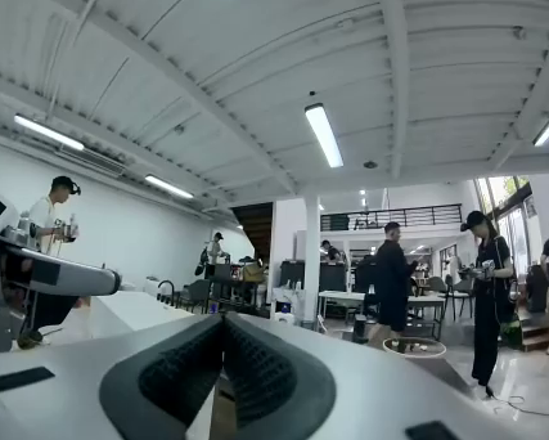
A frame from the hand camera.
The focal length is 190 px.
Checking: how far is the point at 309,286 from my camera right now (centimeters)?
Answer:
377.4
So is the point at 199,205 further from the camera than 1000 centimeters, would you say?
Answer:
Nope
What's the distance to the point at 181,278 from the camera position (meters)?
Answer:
5.346
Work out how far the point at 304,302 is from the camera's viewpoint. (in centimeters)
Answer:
363.3
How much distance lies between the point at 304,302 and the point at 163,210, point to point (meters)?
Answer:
4.368
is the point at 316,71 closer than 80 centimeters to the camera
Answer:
Nope
